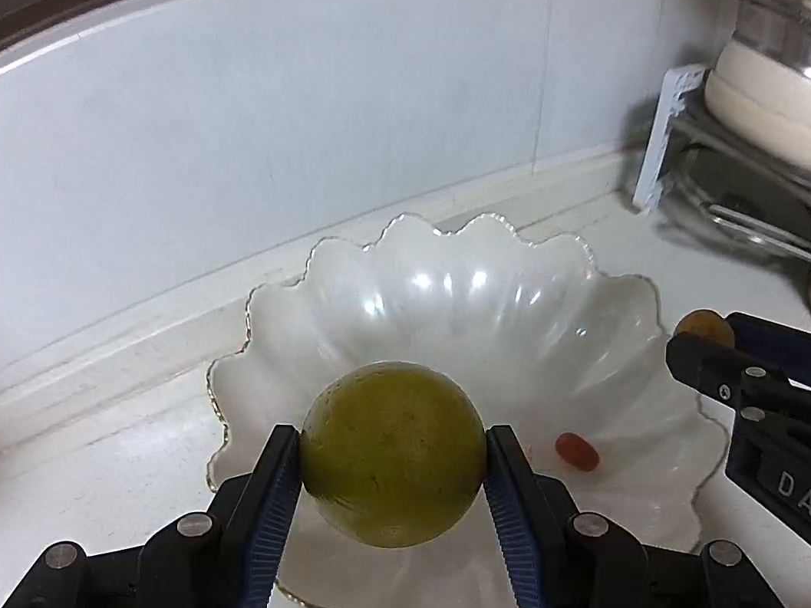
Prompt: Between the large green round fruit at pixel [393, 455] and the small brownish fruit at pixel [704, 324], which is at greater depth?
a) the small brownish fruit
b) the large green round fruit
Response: a) the small brownish fruit

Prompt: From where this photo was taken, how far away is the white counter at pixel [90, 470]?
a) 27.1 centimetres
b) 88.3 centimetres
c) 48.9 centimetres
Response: a) 27.1 centimetres

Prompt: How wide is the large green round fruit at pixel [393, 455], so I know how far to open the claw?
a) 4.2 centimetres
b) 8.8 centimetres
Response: a) 4.2 centimetres

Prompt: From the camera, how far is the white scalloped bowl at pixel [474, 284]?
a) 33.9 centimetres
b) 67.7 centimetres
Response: a) 33.9 centimetres

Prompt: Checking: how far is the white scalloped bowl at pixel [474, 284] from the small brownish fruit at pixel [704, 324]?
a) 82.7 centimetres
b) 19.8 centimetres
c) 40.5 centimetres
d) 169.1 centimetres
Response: b) 19.8 centimetres

